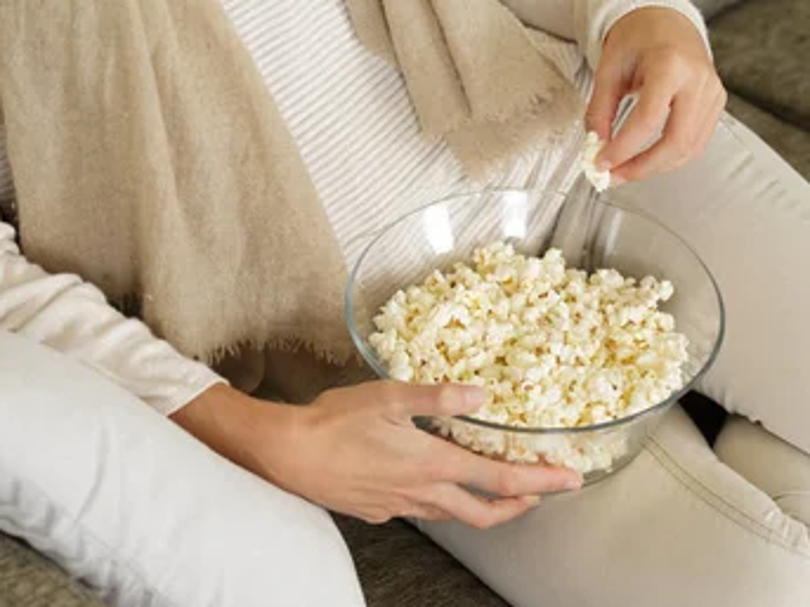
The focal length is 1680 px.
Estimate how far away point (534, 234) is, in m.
1.415
